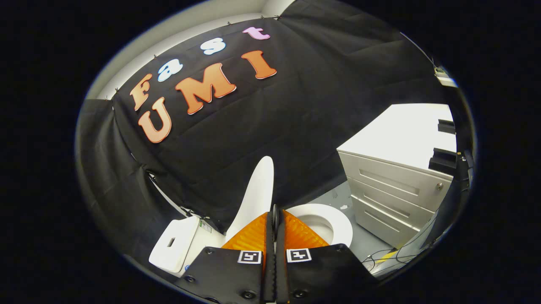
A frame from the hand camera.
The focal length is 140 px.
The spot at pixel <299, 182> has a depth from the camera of 1.279m.
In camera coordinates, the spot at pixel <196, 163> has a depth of 0.996m.
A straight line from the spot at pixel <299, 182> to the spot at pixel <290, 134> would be 0.544m long.
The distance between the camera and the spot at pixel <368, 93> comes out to 1.102m.
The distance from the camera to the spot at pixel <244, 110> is 0.947m.
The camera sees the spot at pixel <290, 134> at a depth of 1.088m.
